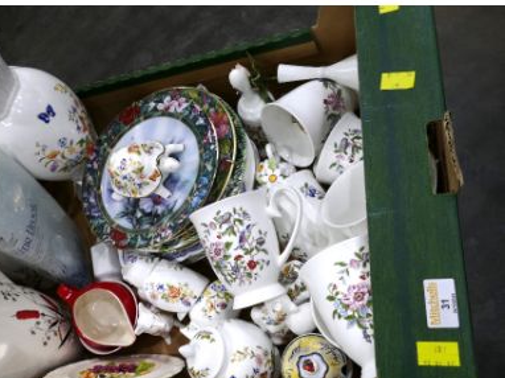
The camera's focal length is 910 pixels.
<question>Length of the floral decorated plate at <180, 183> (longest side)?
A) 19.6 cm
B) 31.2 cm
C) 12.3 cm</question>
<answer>A</answer>
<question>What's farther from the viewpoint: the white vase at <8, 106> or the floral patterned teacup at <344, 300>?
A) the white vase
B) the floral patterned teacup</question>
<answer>A</answer>
